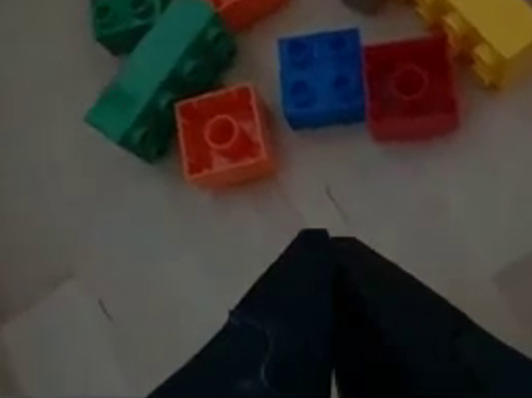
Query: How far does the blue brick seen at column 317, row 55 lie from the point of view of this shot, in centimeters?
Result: Somewhere near 26.1 cm.
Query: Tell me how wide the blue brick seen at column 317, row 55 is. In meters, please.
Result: The blue brick seen at column 317, row 55: about 0.031 m.
